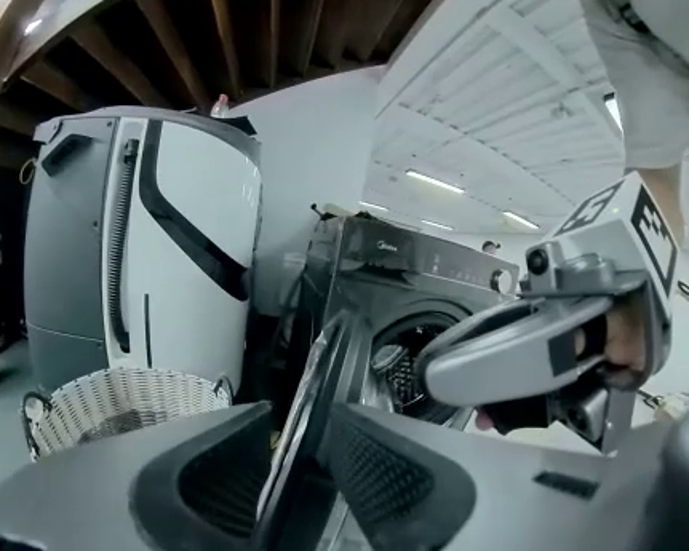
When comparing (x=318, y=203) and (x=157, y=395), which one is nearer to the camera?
(x=157, y=395)

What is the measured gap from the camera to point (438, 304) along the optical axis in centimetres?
61.0

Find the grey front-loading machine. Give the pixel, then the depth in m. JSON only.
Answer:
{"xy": [454, 280], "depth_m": 0.610}

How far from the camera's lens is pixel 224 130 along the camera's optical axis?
0.519m

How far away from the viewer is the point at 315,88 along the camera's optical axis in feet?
5.582

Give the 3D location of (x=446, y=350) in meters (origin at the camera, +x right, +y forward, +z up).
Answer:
(0.054, 0.121, -0.038)

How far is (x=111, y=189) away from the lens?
14.82 inches

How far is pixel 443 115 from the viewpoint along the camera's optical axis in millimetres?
2603

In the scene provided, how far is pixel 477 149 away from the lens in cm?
311.3

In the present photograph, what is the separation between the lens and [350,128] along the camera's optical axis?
1910 millimetres

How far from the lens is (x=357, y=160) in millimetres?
2009

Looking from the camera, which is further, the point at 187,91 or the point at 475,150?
the point at 475,150

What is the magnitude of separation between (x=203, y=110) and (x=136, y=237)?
1551 millimetres

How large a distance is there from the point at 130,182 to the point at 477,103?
3085 millimetres

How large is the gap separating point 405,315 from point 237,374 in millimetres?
541

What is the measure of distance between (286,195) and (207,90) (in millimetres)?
1000

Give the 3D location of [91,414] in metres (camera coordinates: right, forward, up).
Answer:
(-0.571, 0.317, -0.326)

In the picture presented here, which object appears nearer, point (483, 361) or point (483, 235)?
point (483, 361)
